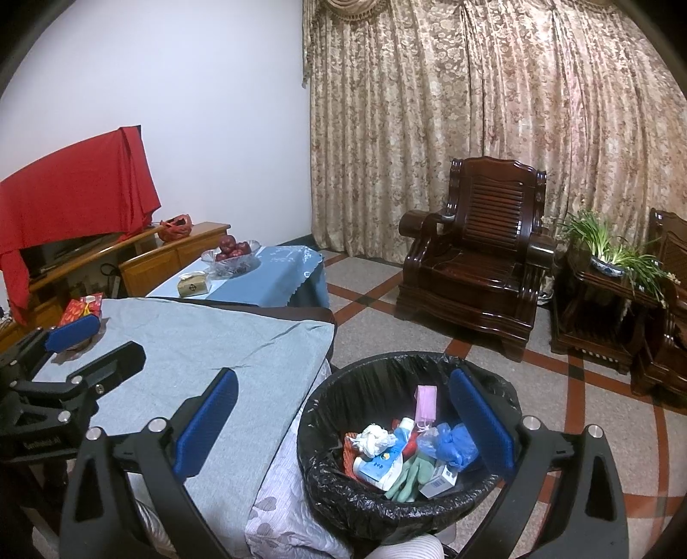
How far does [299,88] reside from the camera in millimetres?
2149

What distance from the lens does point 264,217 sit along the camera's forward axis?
2.358m

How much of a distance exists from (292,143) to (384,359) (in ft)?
8.319

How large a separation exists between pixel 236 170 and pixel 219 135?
0.369 meters

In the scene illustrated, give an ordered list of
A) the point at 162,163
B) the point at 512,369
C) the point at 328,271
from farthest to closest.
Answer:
the point at 328,271 > the point at 162,163 > the point at 512,369

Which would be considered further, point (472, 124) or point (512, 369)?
point (472, 124)

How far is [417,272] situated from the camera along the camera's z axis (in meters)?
1.389

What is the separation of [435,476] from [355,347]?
3.425 ft

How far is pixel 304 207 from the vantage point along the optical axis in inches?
106.96

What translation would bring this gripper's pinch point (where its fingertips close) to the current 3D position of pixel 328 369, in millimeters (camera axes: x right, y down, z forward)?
(-34, 123, 414)

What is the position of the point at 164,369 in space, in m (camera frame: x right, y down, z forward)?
(-0.423, 0.179, 0.498)

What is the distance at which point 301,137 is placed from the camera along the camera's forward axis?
7.878ft

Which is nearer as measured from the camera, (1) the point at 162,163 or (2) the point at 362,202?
(1) the point at 162,163

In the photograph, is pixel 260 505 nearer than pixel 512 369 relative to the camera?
Yes

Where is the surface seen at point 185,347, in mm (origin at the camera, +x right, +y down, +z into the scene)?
(-406, 137, 579)

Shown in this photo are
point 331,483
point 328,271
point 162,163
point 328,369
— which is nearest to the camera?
point 331,483

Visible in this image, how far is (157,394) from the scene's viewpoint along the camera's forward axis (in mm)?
428

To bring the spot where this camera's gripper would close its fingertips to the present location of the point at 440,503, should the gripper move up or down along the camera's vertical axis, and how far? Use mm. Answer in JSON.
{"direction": "down", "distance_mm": 205}

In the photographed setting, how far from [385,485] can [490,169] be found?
185.1 centimetres

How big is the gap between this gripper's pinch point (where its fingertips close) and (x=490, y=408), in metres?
0.072

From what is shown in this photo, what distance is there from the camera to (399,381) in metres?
0.491

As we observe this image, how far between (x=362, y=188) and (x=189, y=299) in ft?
6.388

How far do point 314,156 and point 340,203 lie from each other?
0.614 meters

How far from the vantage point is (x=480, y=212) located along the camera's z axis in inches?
61.61

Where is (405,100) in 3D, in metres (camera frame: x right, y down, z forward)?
(0.511, -1.607, 1.735)

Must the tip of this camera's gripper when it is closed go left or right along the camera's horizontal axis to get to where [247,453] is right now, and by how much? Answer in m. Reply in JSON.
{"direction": "left", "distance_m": 0.147}

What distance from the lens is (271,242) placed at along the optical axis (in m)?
2.506
